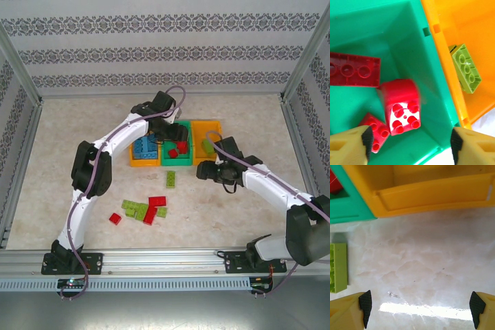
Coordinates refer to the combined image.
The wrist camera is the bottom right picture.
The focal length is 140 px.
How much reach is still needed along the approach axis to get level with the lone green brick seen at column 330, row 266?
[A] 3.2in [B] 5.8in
A
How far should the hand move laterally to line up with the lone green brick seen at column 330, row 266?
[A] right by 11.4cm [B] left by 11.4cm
B
